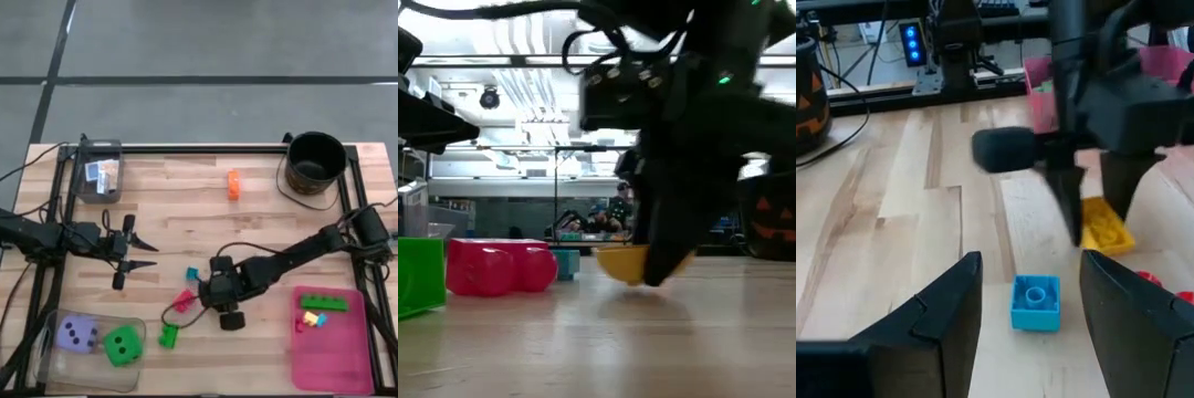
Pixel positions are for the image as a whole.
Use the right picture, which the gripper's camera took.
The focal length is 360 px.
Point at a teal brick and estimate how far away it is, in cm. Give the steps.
Location: (1034, 303)
Opposite edges: (1035, 274), (1035, 331)
Size in pixels = 331 − 274 = 57 px
Actual size ≈ 3.7 cm
Depth = focal length × actual size / size in pixels = 360 × 3.7 / 57 = 23.4 cm
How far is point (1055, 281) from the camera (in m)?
0.247
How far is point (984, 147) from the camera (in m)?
0.241
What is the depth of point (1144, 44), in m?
0.637
